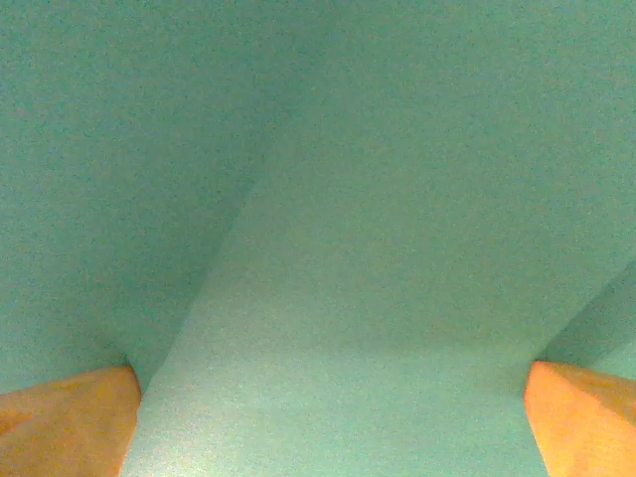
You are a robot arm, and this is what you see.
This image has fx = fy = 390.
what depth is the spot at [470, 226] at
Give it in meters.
0.075 meters

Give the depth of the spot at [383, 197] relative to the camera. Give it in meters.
0.072 meters

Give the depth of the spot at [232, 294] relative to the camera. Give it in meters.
0.081 meters

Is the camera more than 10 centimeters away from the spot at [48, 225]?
Nope

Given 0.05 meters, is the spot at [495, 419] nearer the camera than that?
Nope

